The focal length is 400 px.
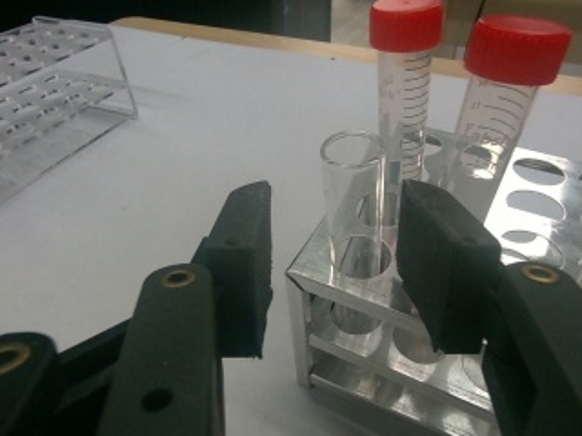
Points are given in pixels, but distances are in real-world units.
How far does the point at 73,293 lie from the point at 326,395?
0.139 m

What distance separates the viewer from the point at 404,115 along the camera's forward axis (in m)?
0.126

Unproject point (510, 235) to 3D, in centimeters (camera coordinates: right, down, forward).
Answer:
(6.9, 0.5, 12.2)

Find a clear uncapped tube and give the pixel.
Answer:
(353,195)

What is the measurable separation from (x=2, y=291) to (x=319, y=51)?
420mm

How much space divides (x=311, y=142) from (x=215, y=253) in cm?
24.0

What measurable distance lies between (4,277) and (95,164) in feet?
0.344

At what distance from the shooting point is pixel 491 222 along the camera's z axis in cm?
12.6

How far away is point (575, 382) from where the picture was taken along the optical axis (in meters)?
0.045

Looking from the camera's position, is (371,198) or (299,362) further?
(299,362)

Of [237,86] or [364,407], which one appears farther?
[237,86]

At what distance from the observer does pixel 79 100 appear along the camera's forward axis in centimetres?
30.7

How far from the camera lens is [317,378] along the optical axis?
152 millimetres

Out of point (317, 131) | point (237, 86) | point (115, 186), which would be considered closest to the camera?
point (115, 186)

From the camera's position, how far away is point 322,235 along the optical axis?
127 mm

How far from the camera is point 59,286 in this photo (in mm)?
211

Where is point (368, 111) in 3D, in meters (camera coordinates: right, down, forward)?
(0.066, -0.091, 0.336)

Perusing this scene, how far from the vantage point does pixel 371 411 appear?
0.153 meters
